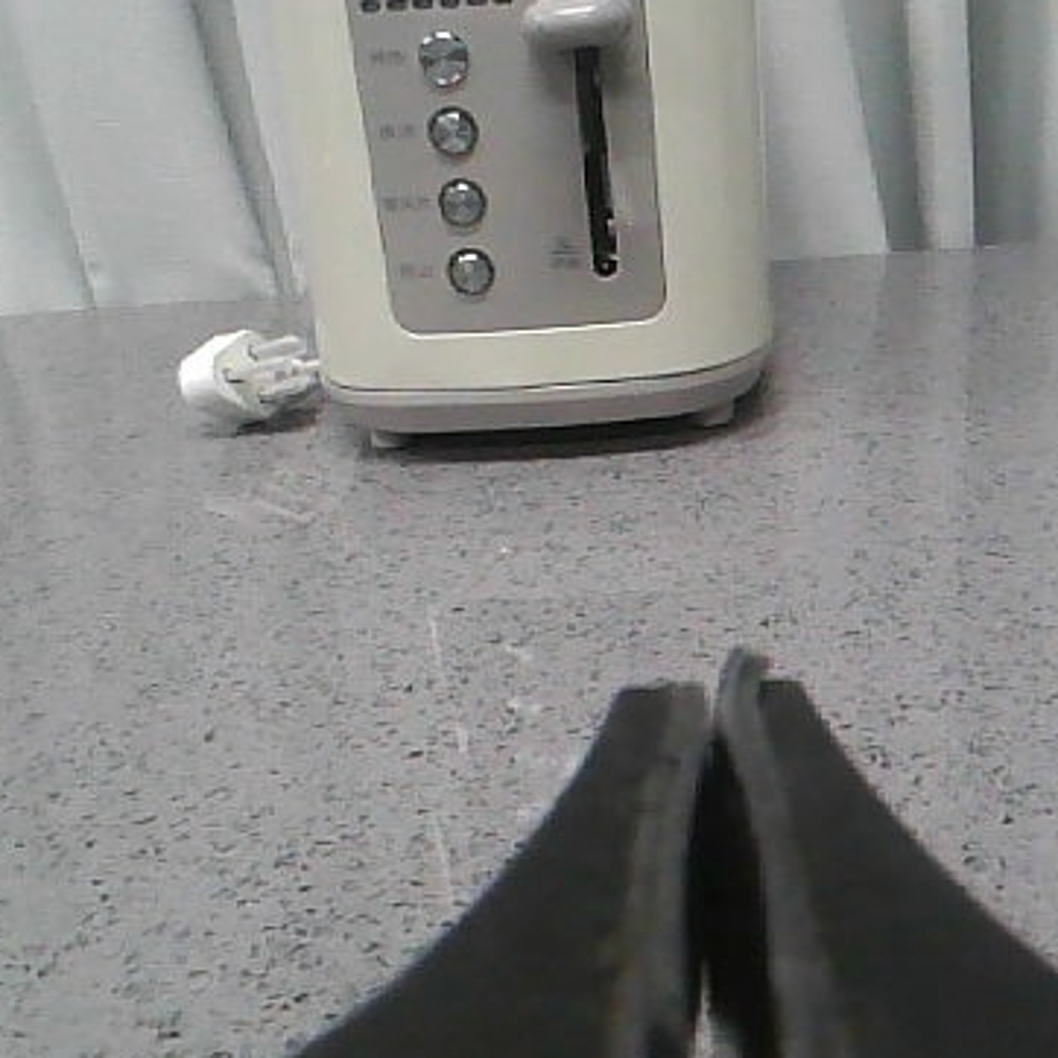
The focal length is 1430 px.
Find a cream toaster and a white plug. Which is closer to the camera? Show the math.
Cream toaster: pixel (518, 135), depth ~ 41.0 cm
White plug: pixel (238, 375), depth ~ 48.4 cm
Compare the depths: 41.0 < 48.4
Closer: cream toaster
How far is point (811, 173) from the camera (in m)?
0.676
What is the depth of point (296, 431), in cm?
49.4
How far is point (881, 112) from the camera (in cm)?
68.1
